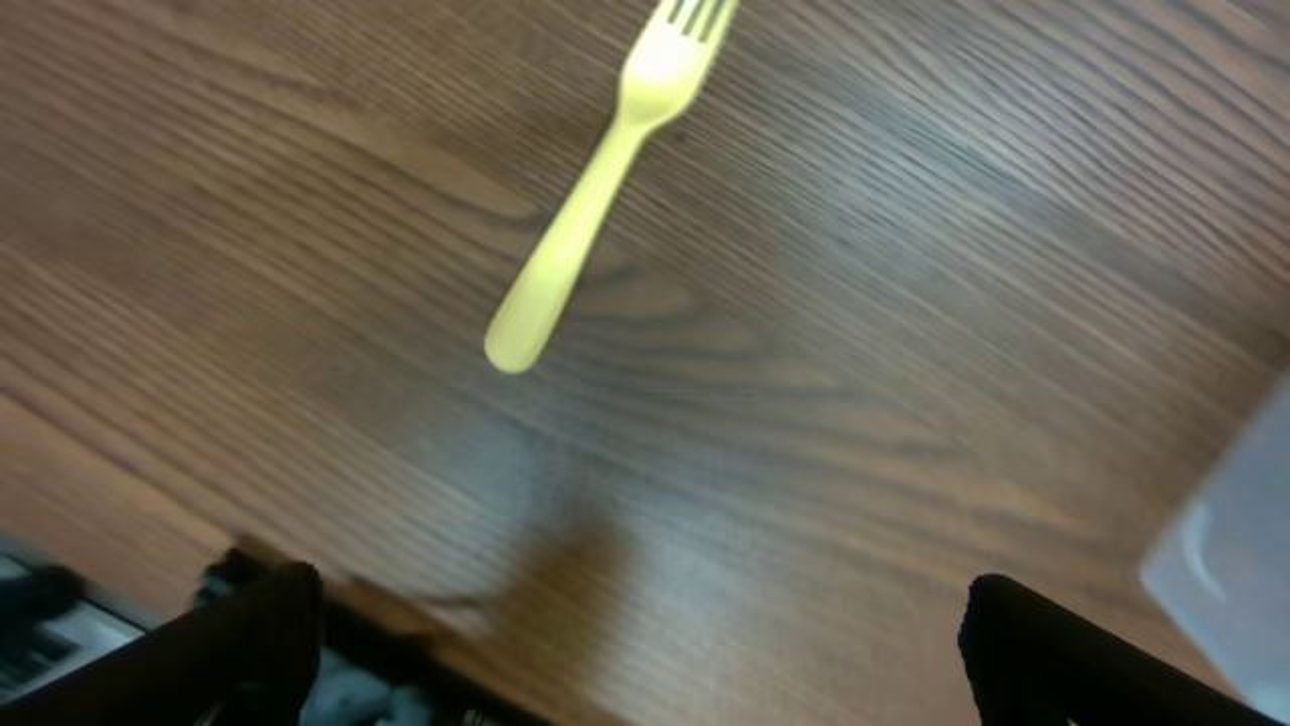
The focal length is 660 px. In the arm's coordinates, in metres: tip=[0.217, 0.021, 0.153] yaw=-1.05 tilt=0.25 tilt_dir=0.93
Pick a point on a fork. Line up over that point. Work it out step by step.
Fork: at (678, 43)
Where the gripper would land: (688, 357)
Gap right in the picture: about -0.006 m
Gap up in the picture: about 0.111 m
Picture right, in the arm's axes = (cos(yaw), sin(yaw)) = (cos(-1.05), sin(-1.05)) = (0.498, -0.867)
Picture up, in the arm's axes = (-sin(yaw), cos(yaw)) = (0.867, 0.498)
Move = gap right * picture right + gap up * picture up = -0.006 * (0.498, -0.867) + 0.111 * (0.867, 0.498) = (0.093, 0.060) m
Goal = tip + move = (0.217, 0.021) + (0.093, 0.060) = (0.310, 0.081) m
Length of the move = sqrt(0.093^2 + 0.060^2) = 0.111 m
Already lined up (within 0.02 m)? 0.111 >= 0.02, so no
